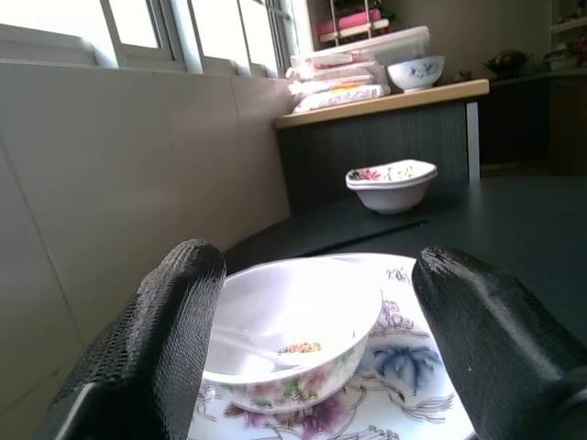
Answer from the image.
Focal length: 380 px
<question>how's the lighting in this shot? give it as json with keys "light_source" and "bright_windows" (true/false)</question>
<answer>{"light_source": "daylight from windows", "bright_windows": true}</answer>
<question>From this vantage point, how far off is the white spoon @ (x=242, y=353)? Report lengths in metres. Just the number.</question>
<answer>0.256</answer>
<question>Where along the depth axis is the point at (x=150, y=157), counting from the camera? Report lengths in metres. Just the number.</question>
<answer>0.430</answer>
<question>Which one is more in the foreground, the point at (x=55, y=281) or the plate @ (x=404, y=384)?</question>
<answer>plate @ (x=404, y=384)</answer>
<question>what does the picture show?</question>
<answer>a gripper's two dark fingers reach toward patterned dishes on a dark table, with windows and a wood-topped counter behind.</answer>
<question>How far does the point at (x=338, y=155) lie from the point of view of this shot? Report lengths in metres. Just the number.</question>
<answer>0.799</answer>
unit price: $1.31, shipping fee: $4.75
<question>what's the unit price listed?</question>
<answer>$1.31</answer>
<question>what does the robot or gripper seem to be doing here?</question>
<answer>it seems to be reaching in to grab or move some of the tableware.</answer>
